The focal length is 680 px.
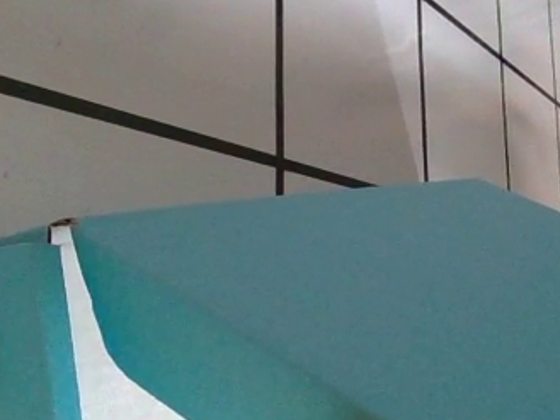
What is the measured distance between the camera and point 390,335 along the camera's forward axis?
0.380ft

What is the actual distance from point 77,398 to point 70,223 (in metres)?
0.038

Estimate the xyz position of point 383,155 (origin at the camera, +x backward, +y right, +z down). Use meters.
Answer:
(-0.269, 0.042, -0.022)

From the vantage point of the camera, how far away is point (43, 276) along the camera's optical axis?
0.447 feet

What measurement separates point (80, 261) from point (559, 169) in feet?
1.260

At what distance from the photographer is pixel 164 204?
179mm

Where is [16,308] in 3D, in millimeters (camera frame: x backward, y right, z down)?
(-136, -51, 19)

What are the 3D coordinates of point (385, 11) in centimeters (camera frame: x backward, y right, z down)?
(-28.4, 4.5, -8.4)

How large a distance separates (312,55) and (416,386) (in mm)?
160

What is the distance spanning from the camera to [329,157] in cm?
23.9

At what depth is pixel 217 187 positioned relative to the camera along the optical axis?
195mm

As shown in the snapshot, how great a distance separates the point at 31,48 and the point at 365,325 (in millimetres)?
97

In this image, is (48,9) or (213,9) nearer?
(48,9)

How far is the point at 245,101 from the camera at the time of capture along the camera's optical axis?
0.209 metres

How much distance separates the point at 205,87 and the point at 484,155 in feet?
0.663

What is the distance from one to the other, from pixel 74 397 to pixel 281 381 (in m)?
0.054

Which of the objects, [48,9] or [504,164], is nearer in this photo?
[48,9]

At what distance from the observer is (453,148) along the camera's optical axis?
32.1 centimetres

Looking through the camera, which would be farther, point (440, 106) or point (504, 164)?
point (504, 164)

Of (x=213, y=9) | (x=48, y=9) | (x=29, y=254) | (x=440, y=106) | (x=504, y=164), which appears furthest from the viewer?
(x=504, y=164)

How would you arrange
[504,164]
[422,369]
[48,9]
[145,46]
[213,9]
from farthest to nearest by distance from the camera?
[504,164] > [213,9] > [145,46] > [48,9] > [422,369]

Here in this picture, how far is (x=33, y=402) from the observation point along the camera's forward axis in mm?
136

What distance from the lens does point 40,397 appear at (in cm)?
13.5
